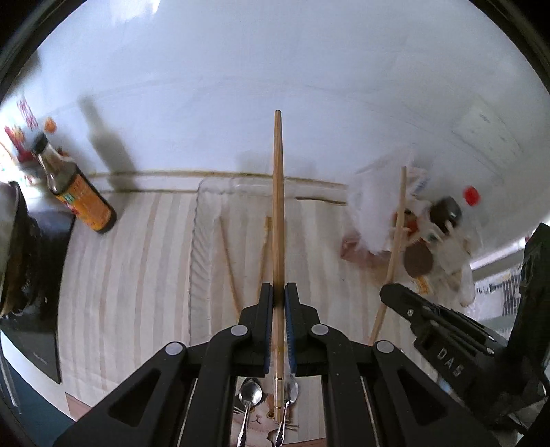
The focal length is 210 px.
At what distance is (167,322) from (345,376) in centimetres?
32.3

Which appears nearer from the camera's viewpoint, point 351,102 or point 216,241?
point 351,102

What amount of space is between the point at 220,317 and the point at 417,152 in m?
0.428

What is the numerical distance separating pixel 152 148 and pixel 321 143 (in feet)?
0.896

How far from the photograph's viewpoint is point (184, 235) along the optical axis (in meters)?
0.347

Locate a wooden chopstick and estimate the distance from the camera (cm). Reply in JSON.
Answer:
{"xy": [277, 206], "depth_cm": 13.0}

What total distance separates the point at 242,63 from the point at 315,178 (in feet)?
0.817

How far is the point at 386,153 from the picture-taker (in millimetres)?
299

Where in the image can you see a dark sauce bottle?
[74, 193]

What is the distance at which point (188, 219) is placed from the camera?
0.359 metres

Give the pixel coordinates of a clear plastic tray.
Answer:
(206, 193)

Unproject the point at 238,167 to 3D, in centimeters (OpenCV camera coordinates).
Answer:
(-6.7, -11.4, 34.9)

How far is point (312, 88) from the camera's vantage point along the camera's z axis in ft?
0.675

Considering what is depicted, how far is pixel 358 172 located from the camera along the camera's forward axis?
1.163ft

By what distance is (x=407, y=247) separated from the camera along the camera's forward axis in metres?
0.288

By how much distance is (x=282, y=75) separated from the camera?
0.623 feet

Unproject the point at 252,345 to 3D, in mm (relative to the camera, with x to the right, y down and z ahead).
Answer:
(-9, 43, 72)

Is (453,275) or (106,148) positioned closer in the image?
(106,148)

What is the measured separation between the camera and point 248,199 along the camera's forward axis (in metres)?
0.392
